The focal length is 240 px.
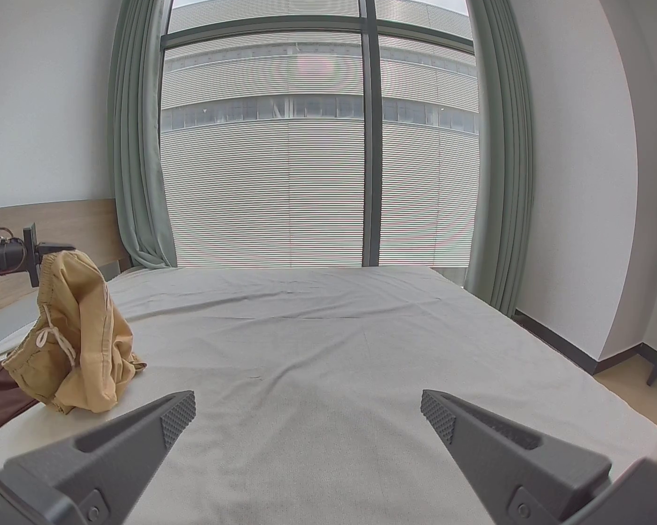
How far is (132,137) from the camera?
1.11 metres

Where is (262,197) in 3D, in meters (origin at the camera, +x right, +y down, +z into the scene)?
(-0.413, -0.410, 1.469)

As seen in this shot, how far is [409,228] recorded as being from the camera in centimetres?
151.8

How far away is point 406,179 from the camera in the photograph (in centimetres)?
145.1

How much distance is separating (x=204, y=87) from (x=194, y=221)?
0.89 m

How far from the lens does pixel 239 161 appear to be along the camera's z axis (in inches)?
54.97

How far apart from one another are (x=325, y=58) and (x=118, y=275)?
1.90 m

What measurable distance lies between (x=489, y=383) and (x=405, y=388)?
21.0 cm

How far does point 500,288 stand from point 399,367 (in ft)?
4.60

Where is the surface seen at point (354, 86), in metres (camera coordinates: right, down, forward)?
(0.185, -1.146, 1.390)

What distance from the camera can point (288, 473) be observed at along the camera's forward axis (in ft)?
0.96

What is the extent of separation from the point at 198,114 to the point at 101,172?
0.72 m

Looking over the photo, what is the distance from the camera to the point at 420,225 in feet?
4.98

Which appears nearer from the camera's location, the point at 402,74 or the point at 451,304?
the point at 451,304

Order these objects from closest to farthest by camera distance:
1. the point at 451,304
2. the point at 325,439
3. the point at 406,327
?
the point at 325,439 < the point at 406,327 < the point at 451,304

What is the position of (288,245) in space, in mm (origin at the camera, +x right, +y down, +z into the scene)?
(-255, -113, 1554)

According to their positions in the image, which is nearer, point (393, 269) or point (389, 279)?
point (389, 279)

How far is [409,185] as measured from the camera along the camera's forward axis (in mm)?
1462

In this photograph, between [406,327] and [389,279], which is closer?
[406,327]

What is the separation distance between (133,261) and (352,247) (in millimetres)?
1462

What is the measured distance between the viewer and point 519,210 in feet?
4.56

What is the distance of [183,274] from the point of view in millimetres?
1265

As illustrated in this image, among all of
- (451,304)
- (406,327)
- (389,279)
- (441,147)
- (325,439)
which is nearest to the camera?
(325,439)
